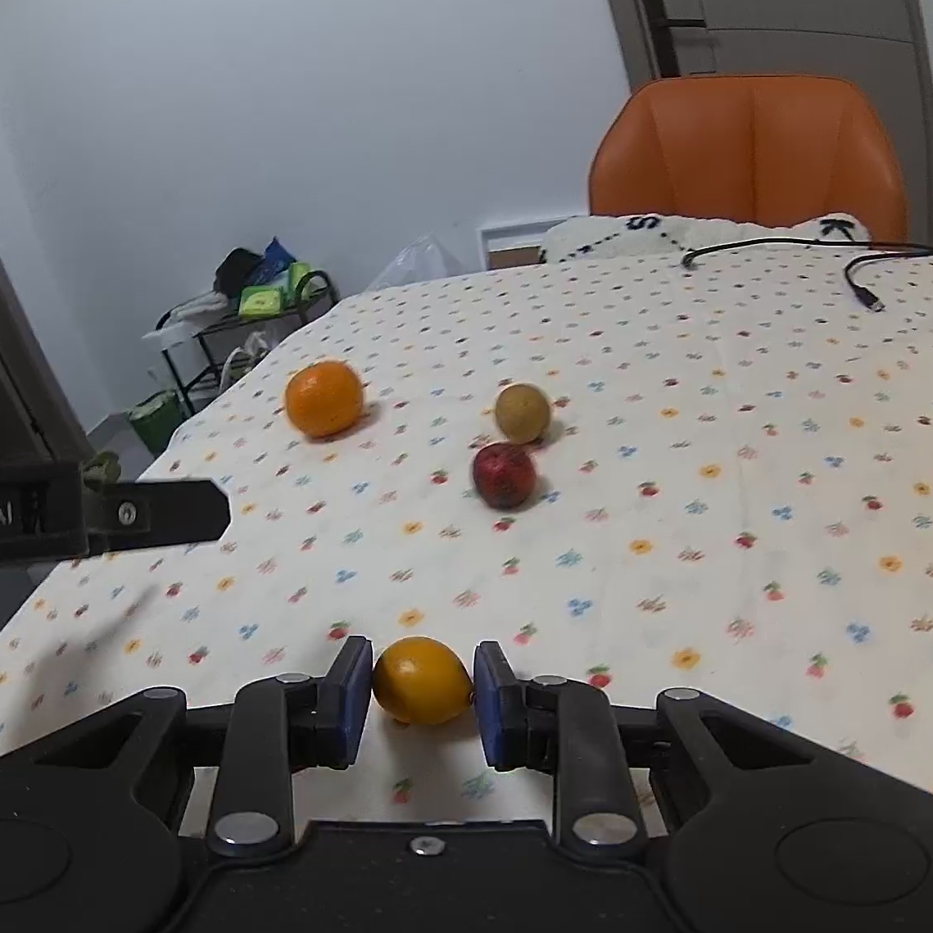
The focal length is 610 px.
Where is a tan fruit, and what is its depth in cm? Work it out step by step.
Pixel: (523, 411)
Opposite edges: (493, 414), (552, 414)
Apparent size = 552 - 493 = 59 px
True size ≈ 2.6 cm
Depth = focal length * true size / apparent size = 610 * 2.6 / 59 = 26.9 cm
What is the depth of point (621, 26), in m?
1.128
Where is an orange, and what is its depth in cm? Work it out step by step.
Pixel: (325, 398)
Opposite edges: (286, 419), (361, 381)
Apparent size = sqrt((361 - 286)^2 + (419 - 381)^2) = 84 px
True size ≈ 4.4 cm
Depth = focal length * true size / apparent size = 610 * 4.4 / 84 = 32.0 cm
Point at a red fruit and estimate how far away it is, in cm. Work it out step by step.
Pixel: (504, 476)
Opposite edges: (494, 443), (514, 510)
Apparent size = sqrt((514 - 494)^2 + (510 - 443)^2) = 70 px
True size ≈ 2.6 cm
Depth = focal length * true size / apparent size = 610 * 2.6 / 70 = 22.7 cm
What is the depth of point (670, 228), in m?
0.712
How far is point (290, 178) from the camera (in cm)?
166.2
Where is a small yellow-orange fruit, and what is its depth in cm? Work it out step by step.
Pixel: (423, 680)
Opposite edges: (423, 636), (423, 726)
Apparent size = 726 - 636 = 90 px
True size ≈ 2.1 cm
Depth = focal length * true size / apparent size = 610 * 2.1 / 90 = 14.2 cm
